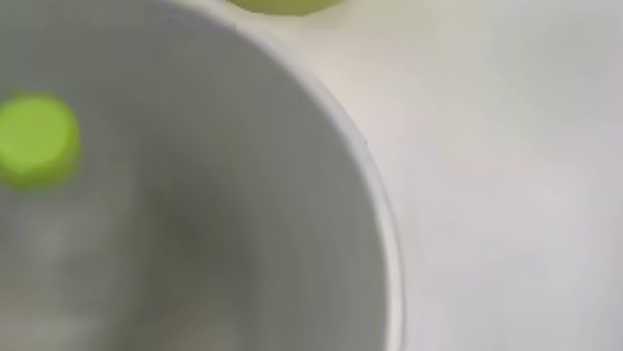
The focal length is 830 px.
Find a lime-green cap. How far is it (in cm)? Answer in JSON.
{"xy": [22, 138], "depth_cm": 30.1}
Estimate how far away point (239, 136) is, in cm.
33.1
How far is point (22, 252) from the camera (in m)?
0.463
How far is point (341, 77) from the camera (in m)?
0.527
